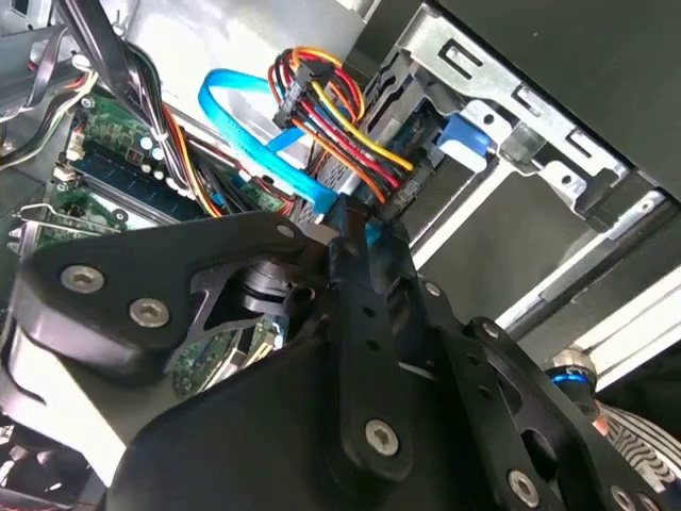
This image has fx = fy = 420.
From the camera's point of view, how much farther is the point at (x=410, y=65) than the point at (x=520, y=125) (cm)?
About 3.4 cm.
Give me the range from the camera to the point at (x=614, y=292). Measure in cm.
About 14.7 cm.
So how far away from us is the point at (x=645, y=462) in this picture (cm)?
About 63.6 cm.
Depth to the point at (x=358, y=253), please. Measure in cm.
About 11.6 cm.
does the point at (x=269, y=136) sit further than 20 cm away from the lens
Yes.
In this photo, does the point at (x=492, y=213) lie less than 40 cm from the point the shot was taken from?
Yes.
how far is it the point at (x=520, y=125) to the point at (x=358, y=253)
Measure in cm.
About 7.2 cm.
